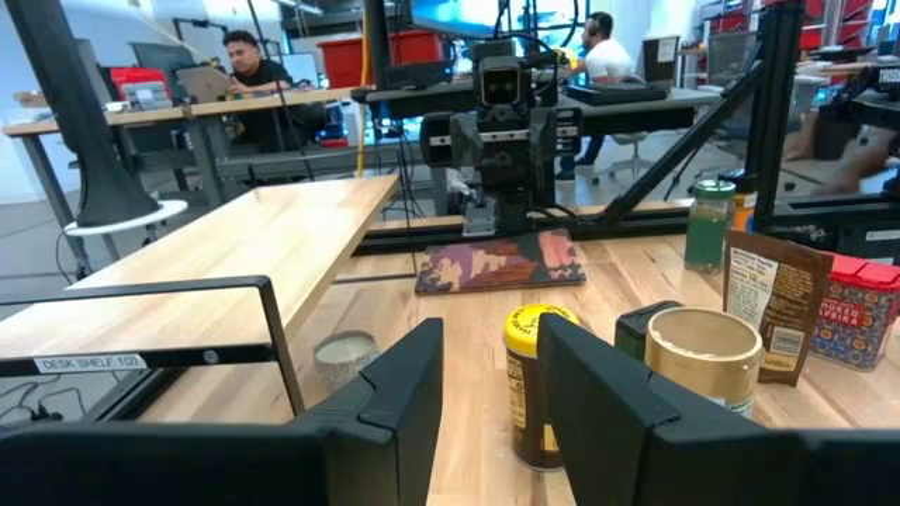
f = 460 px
Input: How would the fingertips need to move, in centimeters along the camera axes x right, y down, z forward, to reach the packet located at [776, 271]? Give x, y, z.
Output: (23.3, -0.8, 23.1)
Input: Tell me where the yellow-lidded jar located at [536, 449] is, measured from the fingertips: x, y, z in centimeters, camera axes x right, y down, z forward.
Output: (4.7, 11.3, 20.3)
